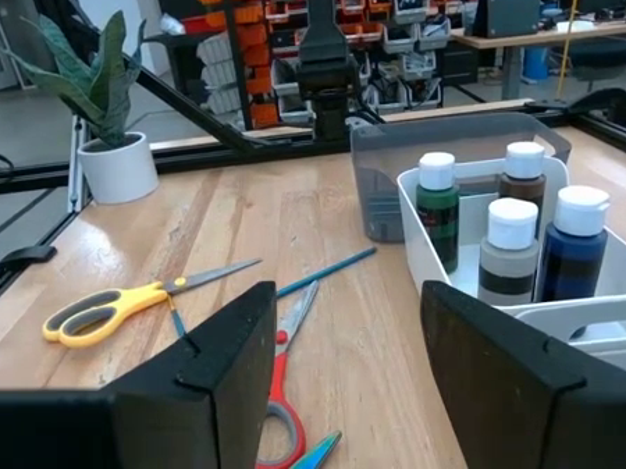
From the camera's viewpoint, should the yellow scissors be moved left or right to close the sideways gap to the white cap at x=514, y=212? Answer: right
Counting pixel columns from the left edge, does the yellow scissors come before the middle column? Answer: yes
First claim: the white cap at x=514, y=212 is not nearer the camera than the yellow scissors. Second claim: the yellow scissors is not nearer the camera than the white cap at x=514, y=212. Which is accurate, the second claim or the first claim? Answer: the second claim
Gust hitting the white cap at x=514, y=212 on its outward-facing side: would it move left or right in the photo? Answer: left
